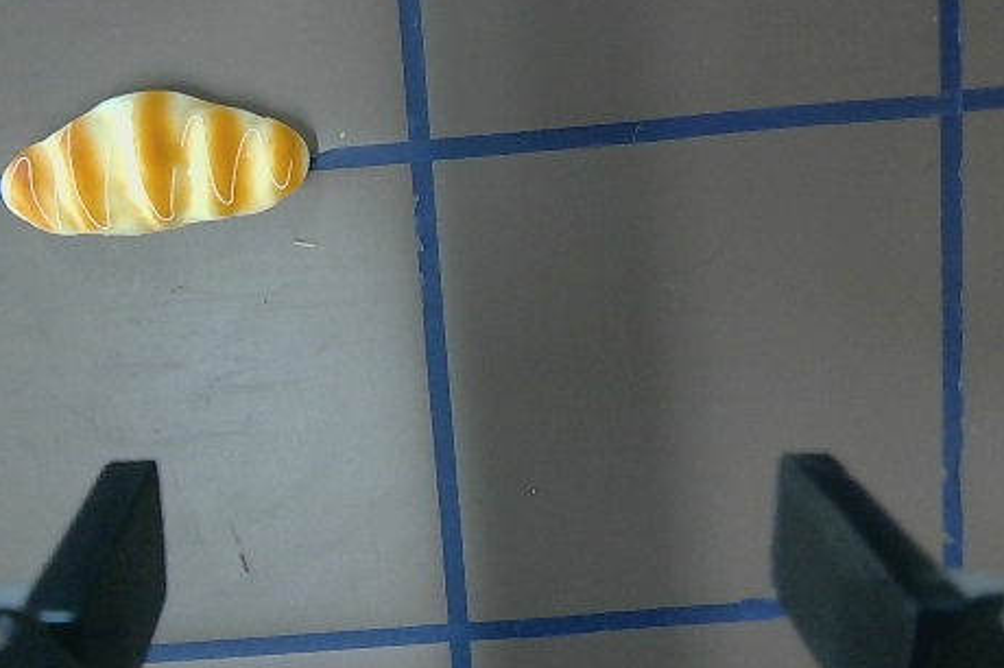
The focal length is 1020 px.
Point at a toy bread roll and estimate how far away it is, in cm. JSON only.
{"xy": [151, 162], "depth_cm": 44.3}
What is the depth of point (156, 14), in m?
0.464
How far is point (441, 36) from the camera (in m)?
0.462
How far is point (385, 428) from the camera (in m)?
0.492
